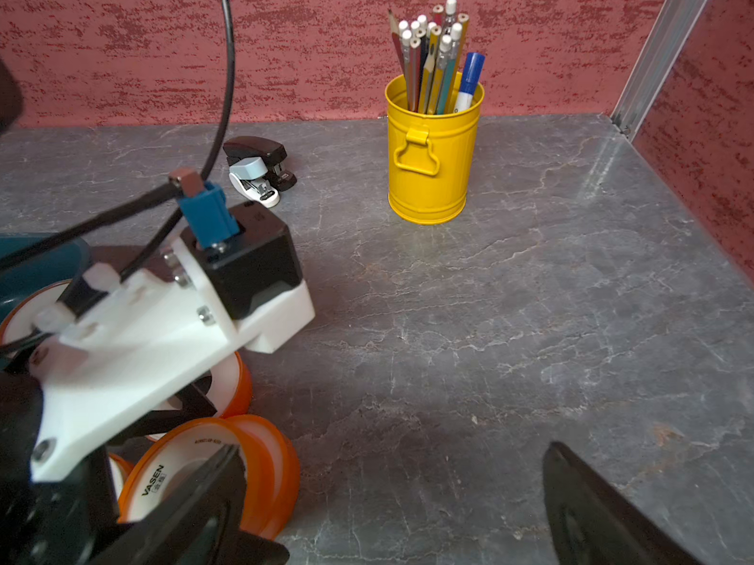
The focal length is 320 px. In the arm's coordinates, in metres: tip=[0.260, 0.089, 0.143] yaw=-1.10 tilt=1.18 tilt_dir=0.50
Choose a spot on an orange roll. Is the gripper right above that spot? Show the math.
Orange roll: at (263, 471)
Going straight down, the gripper lands at: (403, 526)
Error right in the picture: about -0.077 m
Error up in the picture: about 0.019 m
Picture right, in the arm's axes = (cos(yaw), sin(yaw)) = (cos(-1.10), sin(-1.10)) = (0.454, -0.891)
Picture up, in the arm's axes = (-sin(yaw), cos(yaw)) = (0.891, 0.454)
Move = error right * picture right + error up * picture up = -0.077 * (0.454, -0.891) + 0.019 * (0.891, 0.454) = (-0.018, 0.077) m
New position = tip + move = (0.260, 0.089) + (-0.018, 0.077) = (0.242, 0.166) m
Distance to move = sqrt((-0.018)^2 + 0.077^2) = 0.079 m
Lined up (within 0.02 m)? 0.079 >= 0.02, so no
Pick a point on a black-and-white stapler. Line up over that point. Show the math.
Black-and-white stapler: at (259, 168)
Going straight down, the gripper lands at: (403, 526)
Error right in the picture: about -0.151 m
Error up in the picture: about 0.294 m
Picture right, in the arm's axes = (cos(yaw), sin(yaw)) = (cos(-1.10), sin(-1.10)) = (0.454, -0.891)
Picture up, in the arm's axes = (-sin(yaw), cos(yaw)) = (0.891, 0.454)
Move = error right * picture right + error up * picture up = -0.151 * (0.454, -0.891) + 0.294 * (0.891, 0.454) = (0.193, 0.268) m
New position = tip + move = (0.260, 0.089) + (0.193, 0.268) = (0.453, 0.357) m
Distance to move = sqrt(0.193^2 + 0.268^2) = 0.330 m
Lined up already (within 0.02 m)? 0.330 >= 0.02, so no
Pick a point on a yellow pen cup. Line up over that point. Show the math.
Yellow pen cup: at (432, 149)
Going straight down, the gripper lands at: (403, 526)
Error right in the picture: about 0.034 m
Error up in the picture: about 0.251 m
Picture right, in the arm's axes = (cos(yaw), sin(yaw)) = (cos(-1.10), sin(-1.10)) = (0.454, -0.891)
Picture up, in the arm's axes = (-sin(yaw), cos(yaw)) = (0.891, 0.454)
Move = error right * picture right + error up * picture up = 0.034 * (0.454, -0.891) + 0.251 * (0.891, 0.454) = (0.239, 0.084) m
New position = tip + move = (0.260, 0.089) + (0.239, 0.084) = (0.499, 0.173) m
Distance to move = sqrt(0.239^2 + 0.084^2) = 0.253 m
Lined up already (within 0.02 m)? 0.253 >= 0.02, so no
